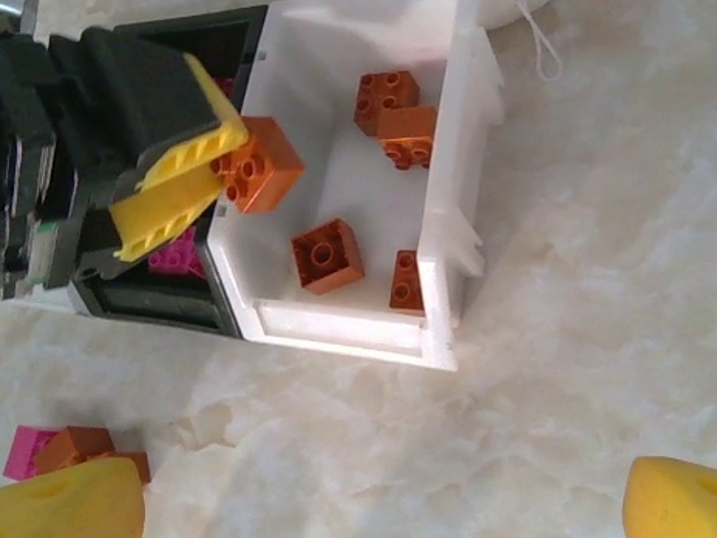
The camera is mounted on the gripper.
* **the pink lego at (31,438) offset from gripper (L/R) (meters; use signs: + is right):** -0.217
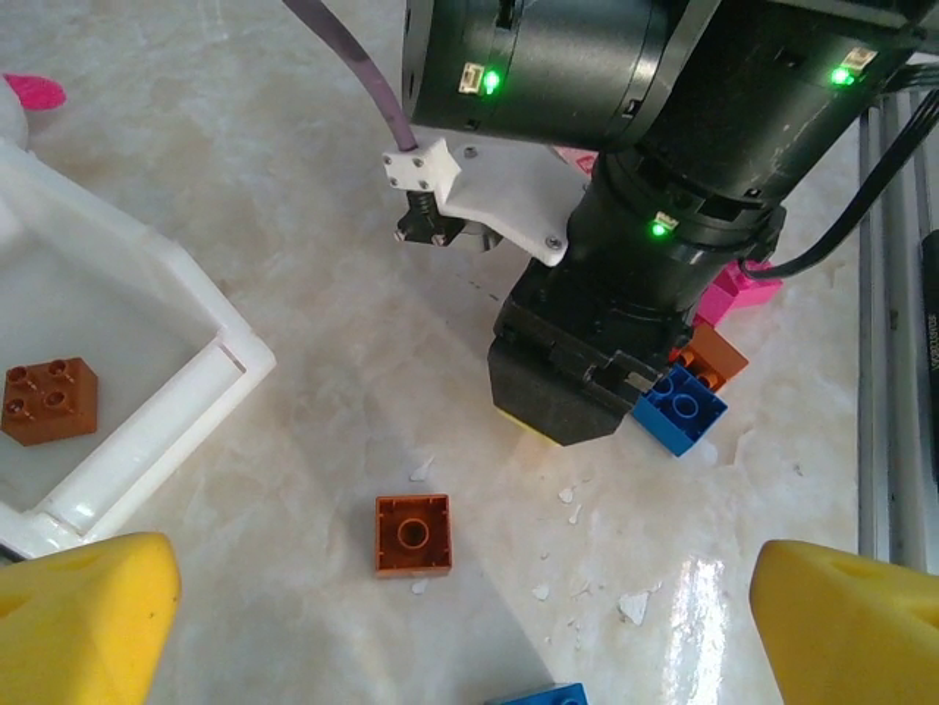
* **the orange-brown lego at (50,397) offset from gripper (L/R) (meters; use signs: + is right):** -0.185
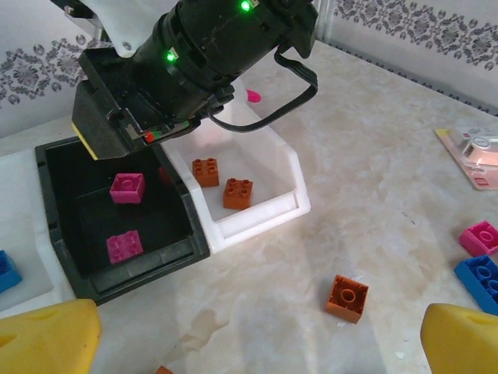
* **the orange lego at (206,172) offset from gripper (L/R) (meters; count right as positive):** -0.067
